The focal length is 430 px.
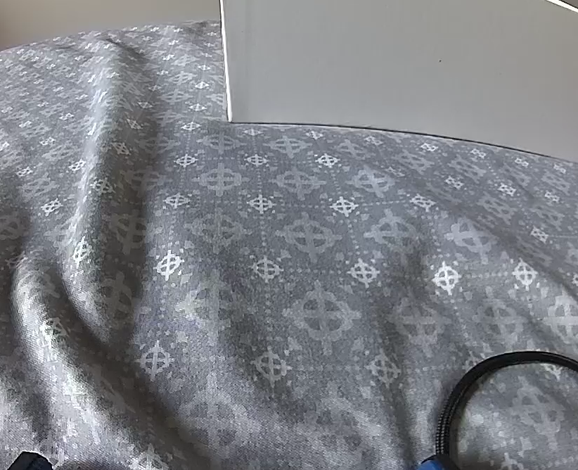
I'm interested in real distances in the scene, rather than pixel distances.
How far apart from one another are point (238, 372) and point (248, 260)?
0.04 metres

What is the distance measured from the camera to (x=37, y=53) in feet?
1.29

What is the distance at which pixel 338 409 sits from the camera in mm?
106

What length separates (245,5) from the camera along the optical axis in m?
0.17

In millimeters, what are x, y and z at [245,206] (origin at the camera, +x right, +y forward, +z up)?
(-17, 173, 11)

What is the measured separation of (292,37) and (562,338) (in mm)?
163

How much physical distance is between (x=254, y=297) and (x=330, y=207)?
6.0 centimetres

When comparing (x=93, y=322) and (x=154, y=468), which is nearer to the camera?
(x=154, y=468)

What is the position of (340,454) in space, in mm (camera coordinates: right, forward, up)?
(14, 96, -52)

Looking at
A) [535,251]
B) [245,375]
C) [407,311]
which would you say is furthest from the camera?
[535,251]

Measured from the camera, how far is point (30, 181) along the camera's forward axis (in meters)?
0.19

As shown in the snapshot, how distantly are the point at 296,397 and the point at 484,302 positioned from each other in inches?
3.06

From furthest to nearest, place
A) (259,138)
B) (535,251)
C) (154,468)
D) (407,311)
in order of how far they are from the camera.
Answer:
(259,138), (535,251), (407,311), (154,468)

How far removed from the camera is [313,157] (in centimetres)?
21.1

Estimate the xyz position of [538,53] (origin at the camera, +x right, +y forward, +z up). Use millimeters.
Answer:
(131, 189, 103)

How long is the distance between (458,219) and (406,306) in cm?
6.5

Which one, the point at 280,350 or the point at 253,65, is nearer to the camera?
the point at 280,350

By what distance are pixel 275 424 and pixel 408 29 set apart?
17.8 cm

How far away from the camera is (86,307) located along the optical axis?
0.406 ft

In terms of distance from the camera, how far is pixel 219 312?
128 mm

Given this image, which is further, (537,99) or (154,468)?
(537,99)

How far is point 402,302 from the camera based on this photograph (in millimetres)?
138

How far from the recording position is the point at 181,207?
170 mm
